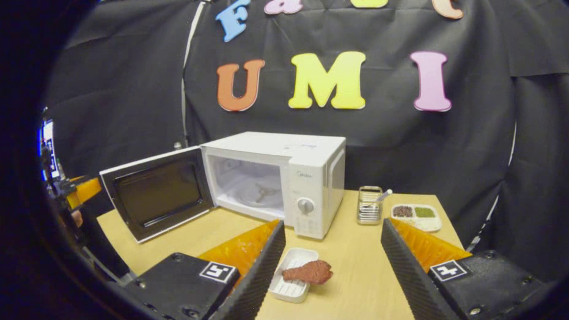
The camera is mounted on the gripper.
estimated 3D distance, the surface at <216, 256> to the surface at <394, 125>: 0.785 m
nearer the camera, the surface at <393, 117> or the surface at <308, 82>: the surface at <393, 117>
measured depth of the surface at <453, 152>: 0.578 m
